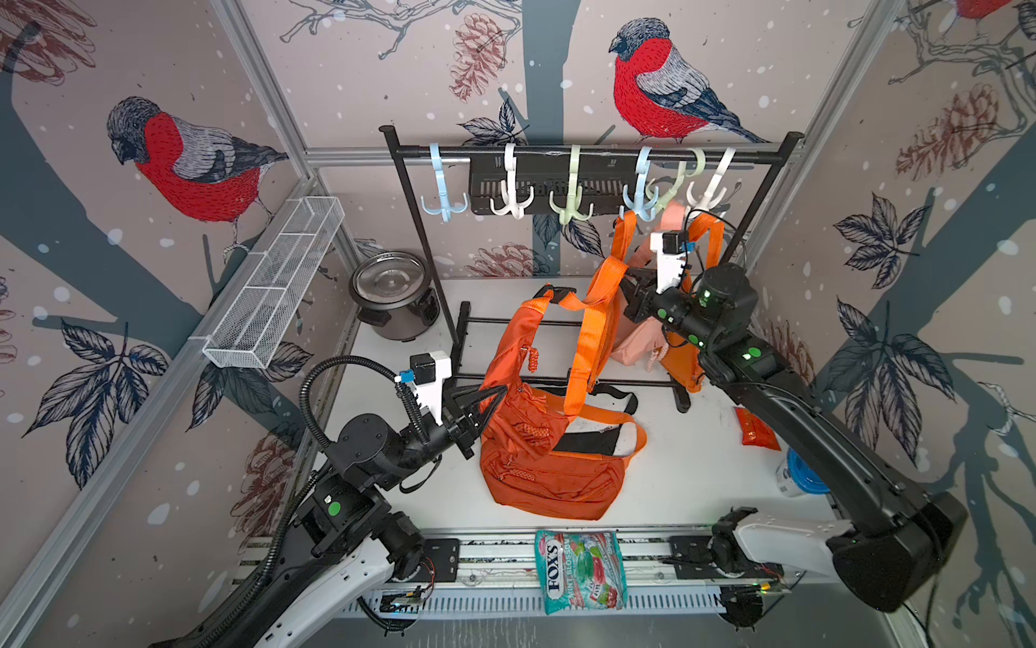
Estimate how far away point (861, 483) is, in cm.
41.6
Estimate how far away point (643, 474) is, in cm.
85.6
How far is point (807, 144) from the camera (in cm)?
92.0
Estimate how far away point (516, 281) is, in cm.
127.2
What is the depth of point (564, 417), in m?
0.710
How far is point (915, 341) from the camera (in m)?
0.656
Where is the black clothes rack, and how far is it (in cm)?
(745, 147), 93.6 cm
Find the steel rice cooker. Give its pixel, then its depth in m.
(394, 294), 0.984 m
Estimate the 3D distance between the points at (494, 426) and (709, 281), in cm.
36.4
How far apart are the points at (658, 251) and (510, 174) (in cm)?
27.7
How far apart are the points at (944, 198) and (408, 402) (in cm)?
84.5
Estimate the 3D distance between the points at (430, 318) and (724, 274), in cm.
75.3
